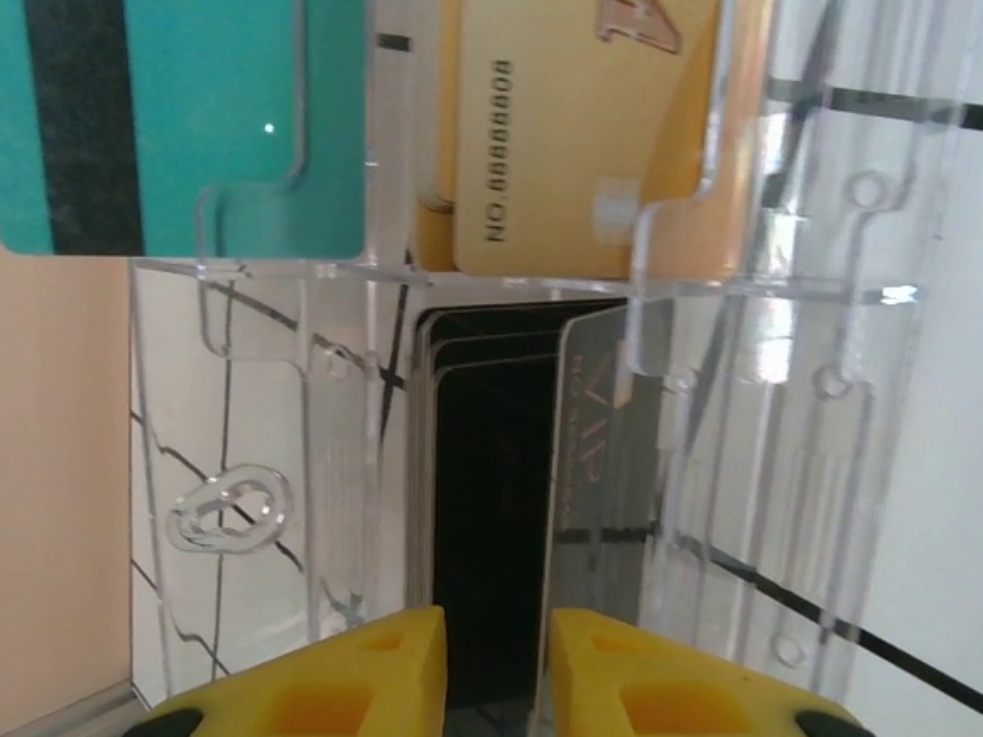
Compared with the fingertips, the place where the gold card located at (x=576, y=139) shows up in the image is higher.
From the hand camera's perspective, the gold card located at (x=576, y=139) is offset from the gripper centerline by 6 cm up.
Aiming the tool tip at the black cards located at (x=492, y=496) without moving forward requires 0 cm to the left and 1 cm up.
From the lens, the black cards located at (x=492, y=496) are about 11 cm away.
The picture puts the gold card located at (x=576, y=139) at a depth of 10 cm.
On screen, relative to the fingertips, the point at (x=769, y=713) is lower.
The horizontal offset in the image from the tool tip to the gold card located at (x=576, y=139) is 1 cm to the right.
